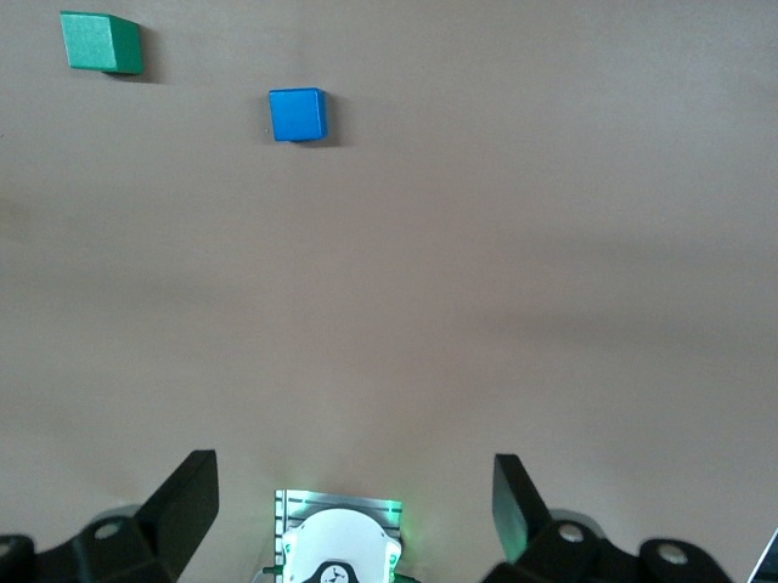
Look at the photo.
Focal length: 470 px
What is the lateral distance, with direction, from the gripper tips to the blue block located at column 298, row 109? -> Measured sideways from the fingers, the position of the blue block located at column 298, row 109 is 0.081 meters to the left.
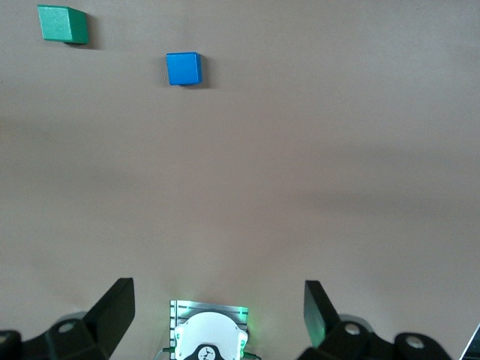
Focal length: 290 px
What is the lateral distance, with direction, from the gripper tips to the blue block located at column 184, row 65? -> Measured sideways from the fingers, the position of the blue block located at column 184, row 65 is 0.081 meters to the left.
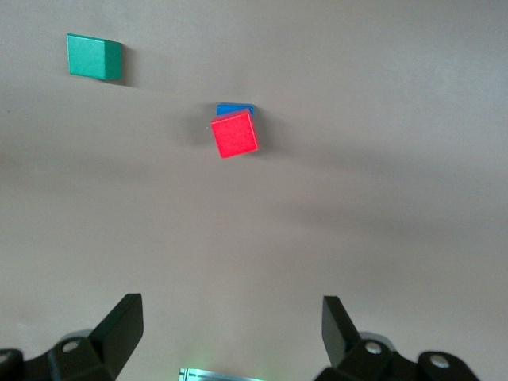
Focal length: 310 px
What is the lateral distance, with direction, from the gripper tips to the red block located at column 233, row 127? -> Measured sideways from the fingers, the position of the red block located at column 233, row 127 is 0.015 meters to the left.
